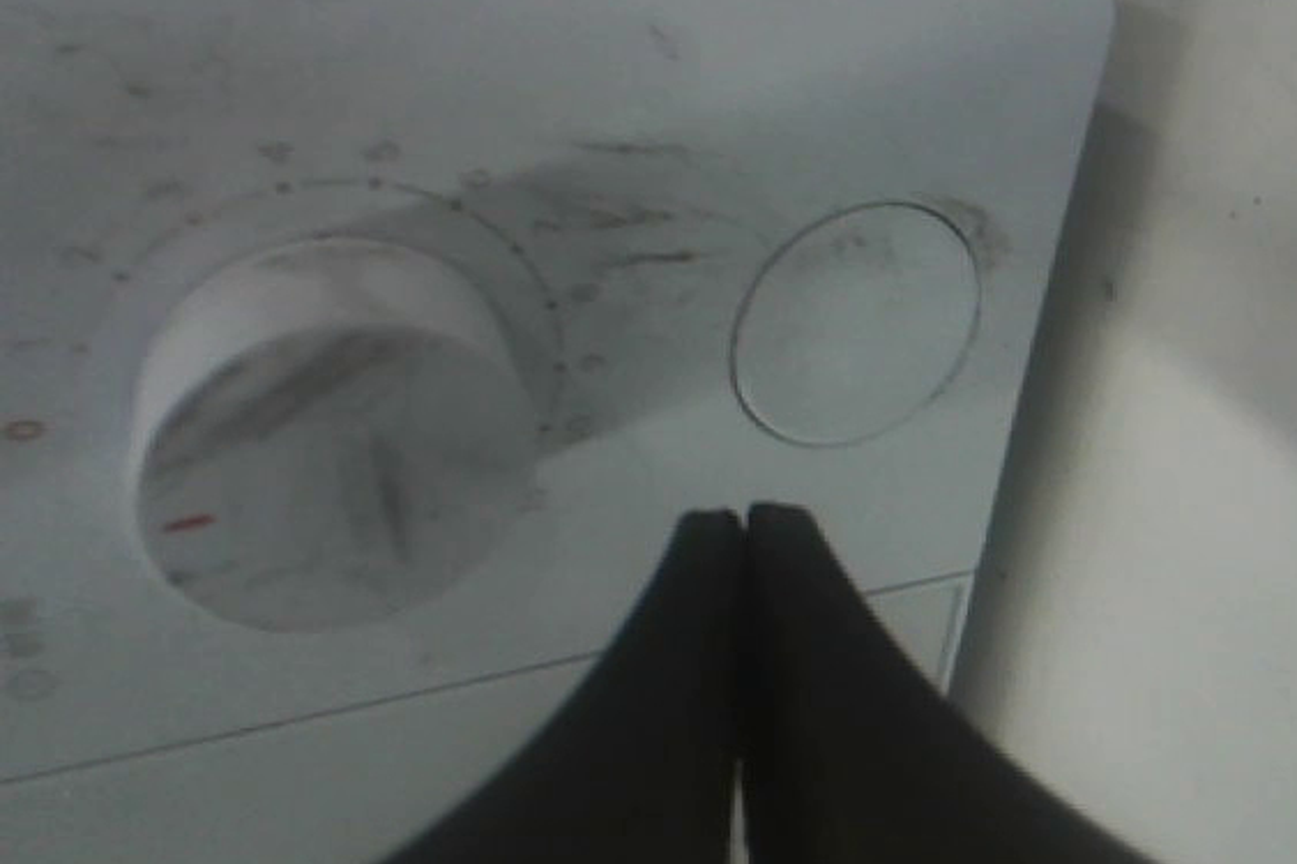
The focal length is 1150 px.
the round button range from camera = 14.6 cm
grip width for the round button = 3.5 cm
